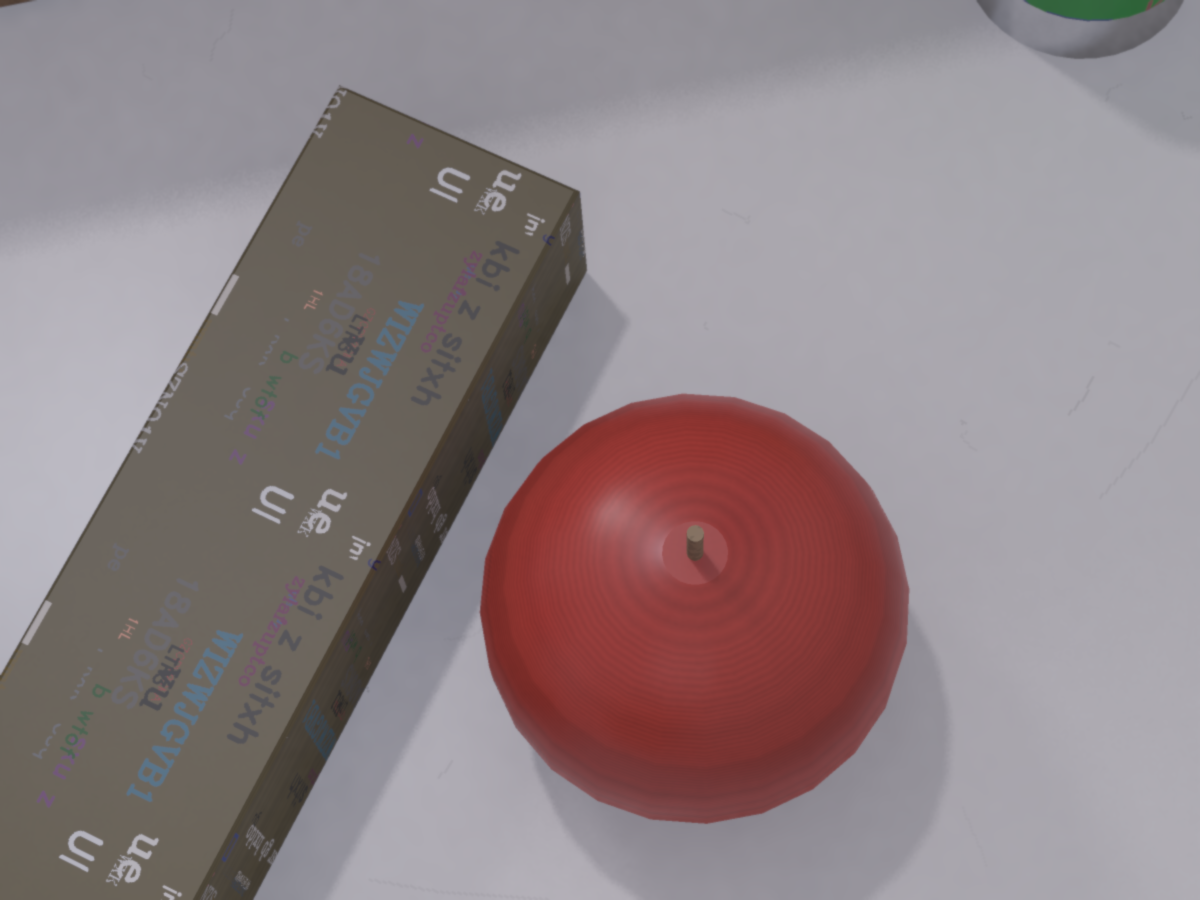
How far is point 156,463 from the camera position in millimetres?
429

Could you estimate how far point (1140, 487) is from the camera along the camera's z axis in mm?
461

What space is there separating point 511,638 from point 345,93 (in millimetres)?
104

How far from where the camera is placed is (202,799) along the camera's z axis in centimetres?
41.1

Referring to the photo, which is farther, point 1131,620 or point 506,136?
point 506,136

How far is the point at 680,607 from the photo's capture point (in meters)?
0.391

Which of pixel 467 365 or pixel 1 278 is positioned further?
pixel 1 278

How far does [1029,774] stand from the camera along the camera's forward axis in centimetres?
44.5

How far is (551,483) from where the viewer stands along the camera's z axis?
408 millimetres

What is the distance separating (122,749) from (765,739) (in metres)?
0.102

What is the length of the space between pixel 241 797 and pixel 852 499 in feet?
0.348

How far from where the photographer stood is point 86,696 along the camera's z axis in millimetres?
417

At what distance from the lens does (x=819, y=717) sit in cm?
39.9

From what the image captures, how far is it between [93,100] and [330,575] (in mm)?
121

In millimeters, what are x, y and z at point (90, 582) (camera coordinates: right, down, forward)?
(-82, 21, 423)

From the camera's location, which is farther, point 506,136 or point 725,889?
point 506,136

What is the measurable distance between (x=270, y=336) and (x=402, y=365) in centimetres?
2.3

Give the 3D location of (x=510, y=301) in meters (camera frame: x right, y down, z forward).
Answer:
(-0.015, -0.025, 0.436)

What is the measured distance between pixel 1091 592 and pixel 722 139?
0.351 feet

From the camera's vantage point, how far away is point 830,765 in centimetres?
41.0

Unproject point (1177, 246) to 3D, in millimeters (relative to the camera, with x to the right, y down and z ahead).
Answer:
(104, -37, 475)
